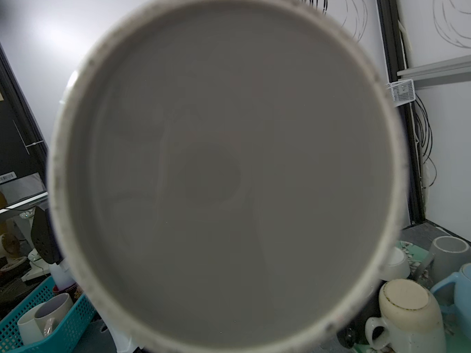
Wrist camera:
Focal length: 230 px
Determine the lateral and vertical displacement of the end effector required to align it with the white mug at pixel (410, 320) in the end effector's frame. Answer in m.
Go 0.288 metres to the right and 0.296 metres down.

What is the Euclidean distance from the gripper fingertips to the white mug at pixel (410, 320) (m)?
It's 0.443 metres.

